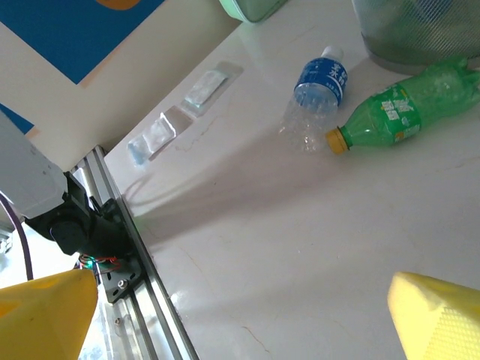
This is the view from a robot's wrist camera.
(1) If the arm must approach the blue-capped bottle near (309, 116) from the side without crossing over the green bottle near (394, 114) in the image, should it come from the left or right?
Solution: left
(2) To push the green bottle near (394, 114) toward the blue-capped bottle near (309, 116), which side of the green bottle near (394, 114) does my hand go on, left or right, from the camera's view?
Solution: right
